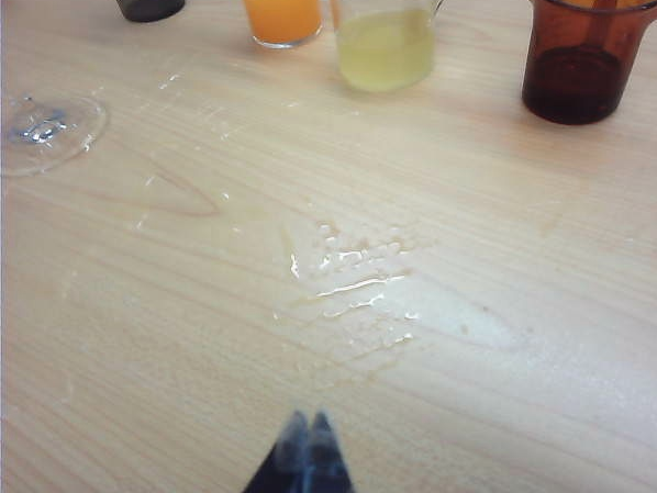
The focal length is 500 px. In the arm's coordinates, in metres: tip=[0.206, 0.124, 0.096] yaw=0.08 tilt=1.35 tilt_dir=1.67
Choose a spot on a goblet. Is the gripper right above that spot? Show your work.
Goblet: at (45, 131)
Spot straight below the gripper: below the picture
Gap right in the picture ≈ -0.188 m
Gap up in the picture ≈ 0.210 m
Picture right, in the arm's axes = (cos(yaw), sin(yaw)) = (cos(0.08), sin(0.08)) = (0.997, 0.080)
Picture up, in the arm's axes = (-sin(yaw), cos(yaw)) = (-0.080, 0.997)
Move = gap right * picture right + gap up * picture up = -0.188 * (0.997, 0.080) + 0.210 * (-0.080, 0.997) = (-0.204, 0.194) m
New position = tip + move = (0.206, 0.124) + (-0.204, 0.194) = (0.002, 0.318) m
Distance to move = sqrt((-0.204)^2 + 0.194^2) = 0.282 m
Lined up (within 0.02 m)? 0.282 >= 0.02, so no
